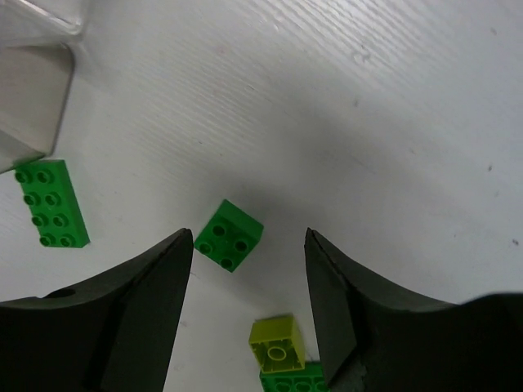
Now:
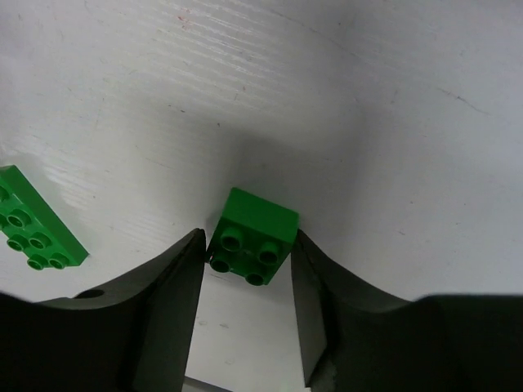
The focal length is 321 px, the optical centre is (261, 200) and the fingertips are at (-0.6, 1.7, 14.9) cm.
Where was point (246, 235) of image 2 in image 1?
[229, 229]
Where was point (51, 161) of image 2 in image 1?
[93, 161]
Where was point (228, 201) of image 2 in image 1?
[220, 206]
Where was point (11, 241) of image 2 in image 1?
[36, 217]
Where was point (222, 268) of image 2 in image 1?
[206, 251]
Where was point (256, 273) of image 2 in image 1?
[228, 258]
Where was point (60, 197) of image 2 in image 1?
[89, 188]
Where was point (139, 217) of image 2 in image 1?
[144, 213]
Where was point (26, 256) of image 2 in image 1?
[39, 234]
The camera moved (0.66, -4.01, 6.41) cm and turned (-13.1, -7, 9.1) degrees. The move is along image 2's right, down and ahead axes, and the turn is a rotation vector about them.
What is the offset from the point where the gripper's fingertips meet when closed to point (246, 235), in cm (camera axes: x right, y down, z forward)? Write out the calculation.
In image 1: (229, 229)
Lens distortion: small
Corrected for the turn = (229, 229) rotated by (13.1, 7, -9.1) degrees = (267, 157)
Shift in y = 157 - 235 = -78 px
Pixels from centre = 157 - 200 = -43 px
Depth = (focal length × move down - pixels from centre × move ahead) / shift = (321 × (-4.01) - (-43) × 6.41) / (-78) = (-1287.21 - (-275.63)) / (-78) = -1011.58 / (-78) = 13.0 cm
Right of the camera = (x - centre x) × depth / focal length = (246 - 261) × 13.0 / 321 = -0.6 cm
Down from the camera = (y - centre y) × depth / focal length = (235 - 200) × 13.0 / 321 = 1.4 cm
From the fingertips = (right, down, depth) - fingertips = (-0.6, 1.4, 13.0) - (-0.6, 1.7, 14.9) = (0.0, -0.3, -1.9) cm
Between the fingers? maybe
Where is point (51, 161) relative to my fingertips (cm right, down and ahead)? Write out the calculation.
In image 1: (93, 161)
Lens distortion: small
Corrected for the turn = (93, 161) rotated by (13.1, 7, -9.1) degrees = (124, 112)
Shift in x = 124 - 51 = 73 px
Pixels from centre = 124 - 261 = -137 px
Depth = (focal length × move right - pixels from centre × move ahead) / shift = (321 × 0.66 - (-137) × 6.41) / 73 = (211.86 - (-878.17)) / 73 = 1090.03 / 73 = 14.9 cm
Right of the camera ≈ -9.9 cm
Down from the camera ≈ -1.9 cm
From the fingertips = (right, down, depth) - fingertips = (-9.9, -1.9, 14.9) - (-0.6, 1.7, 14.9) = (-9.3, -3.6, 0.0) cm
Between the fingers? no
